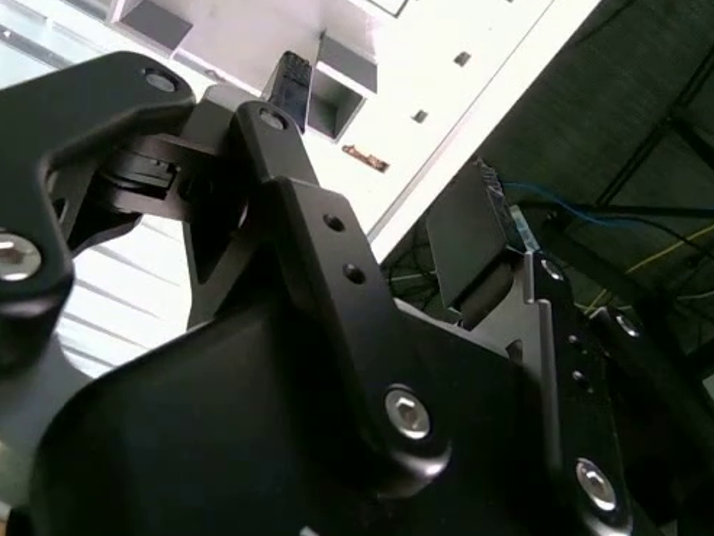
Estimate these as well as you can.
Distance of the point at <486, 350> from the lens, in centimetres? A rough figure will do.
10
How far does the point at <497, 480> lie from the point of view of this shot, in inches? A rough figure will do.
3
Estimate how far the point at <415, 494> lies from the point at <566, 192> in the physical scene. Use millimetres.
1364
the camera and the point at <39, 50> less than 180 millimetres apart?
No.
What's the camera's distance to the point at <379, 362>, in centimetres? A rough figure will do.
7
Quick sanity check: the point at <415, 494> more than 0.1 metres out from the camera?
No.
